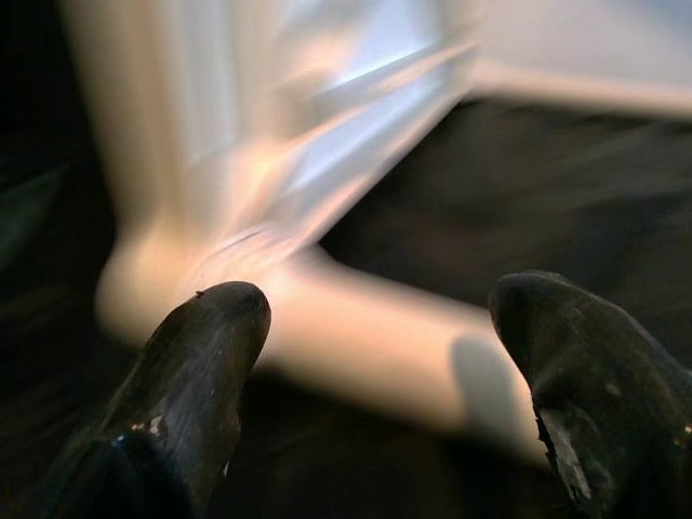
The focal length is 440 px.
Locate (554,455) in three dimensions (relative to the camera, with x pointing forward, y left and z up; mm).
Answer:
(76, -36, -35)

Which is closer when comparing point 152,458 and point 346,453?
point 152,458

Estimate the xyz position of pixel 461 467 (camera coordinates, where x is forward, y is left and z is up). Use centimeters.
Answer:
(14.0, -3.7, -6.9)

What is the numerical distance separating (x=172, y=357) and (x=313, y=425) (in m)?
0.10

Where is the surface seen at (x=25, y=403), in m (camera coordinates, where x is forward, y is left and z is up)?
(0.163, 0.120, -0.056)

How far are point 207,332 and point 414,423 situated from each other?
0.10 metres

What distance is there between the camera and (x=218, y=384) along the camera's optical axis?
72 mm

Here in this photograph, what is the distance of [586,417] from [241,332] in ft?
0.20

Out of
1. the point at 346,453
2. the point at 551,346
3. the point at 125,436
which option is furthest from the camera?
the point at 346,453

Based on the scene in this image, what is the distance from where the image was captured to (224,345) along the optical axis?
0.07m

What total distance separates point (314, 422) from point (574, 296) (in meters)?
0.11

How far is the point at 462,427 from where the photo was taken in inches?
5.65

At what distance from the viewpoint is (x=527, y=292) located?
0.09m

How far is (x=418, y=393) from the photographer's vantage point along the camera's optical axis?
14.5cm

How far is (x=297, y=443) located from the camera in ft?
0.49

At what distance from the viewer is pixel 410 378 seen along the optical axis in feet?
0.47

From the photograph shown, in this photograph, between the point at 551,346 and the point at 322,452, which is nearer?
the point at 551,346

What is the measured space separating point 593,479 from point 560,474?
0.01 m

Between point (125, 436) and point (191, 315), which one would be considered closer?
point (125, 436)

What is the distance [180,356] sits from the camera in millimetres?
66

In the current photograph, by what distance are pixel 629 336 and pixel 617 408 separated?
0.43 inches

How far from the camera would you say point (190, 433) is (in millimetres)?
63

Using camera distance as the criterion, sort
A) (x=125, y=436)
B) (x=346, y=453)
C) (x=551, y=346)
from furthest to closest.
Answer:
(x=346, y=453)
(x=551, y=346)
(x=125, y=436)
